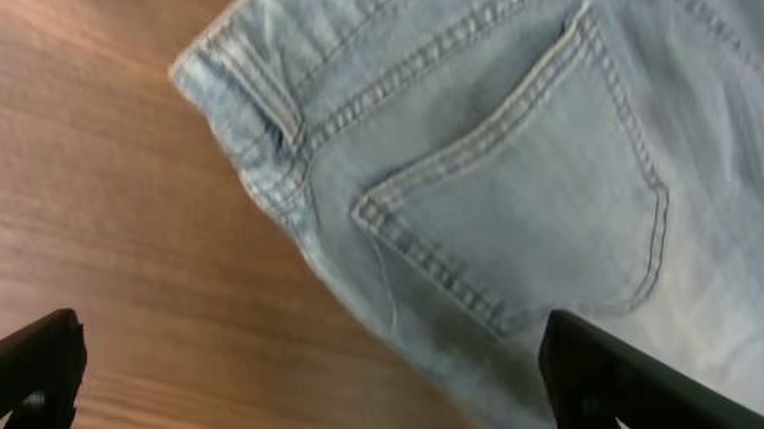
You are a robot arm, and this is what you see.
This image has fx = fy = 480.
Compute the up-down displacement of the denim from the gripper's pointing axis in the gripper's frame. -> 0.5 inches up
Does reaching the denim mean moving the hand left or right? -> right
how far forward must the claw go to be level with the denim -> 5.2 inches
